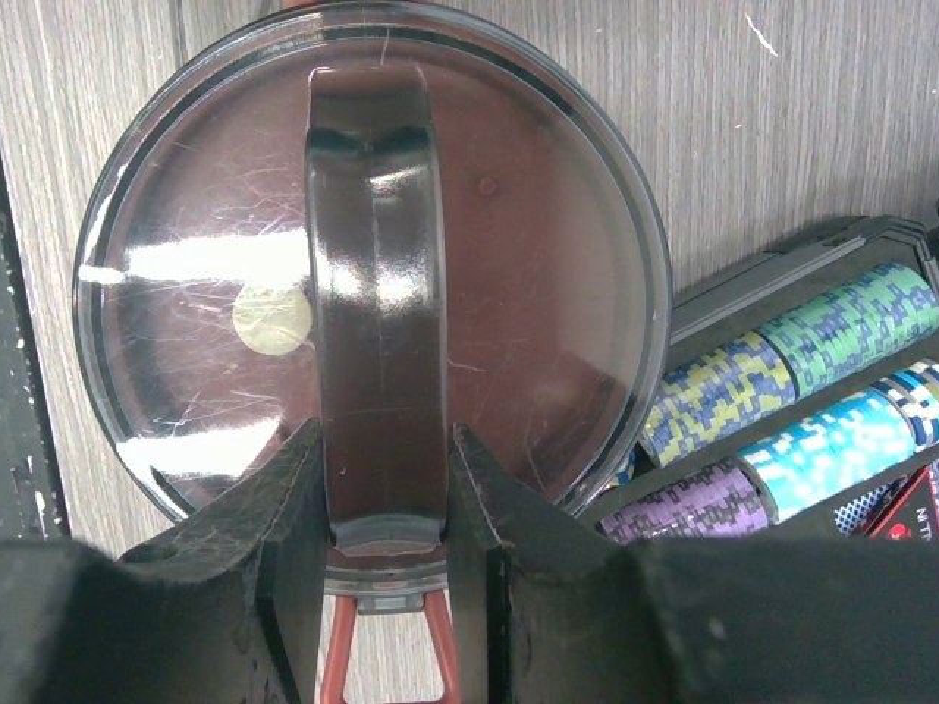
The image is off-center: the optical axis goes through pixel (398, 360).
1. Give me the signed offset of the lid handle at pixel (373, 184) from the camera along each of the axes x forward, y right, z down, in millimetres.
(110, -4, -31)
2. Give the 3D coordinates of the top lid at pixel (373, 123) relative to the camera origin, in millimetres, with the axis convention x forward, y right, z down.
(116, -5, -43)
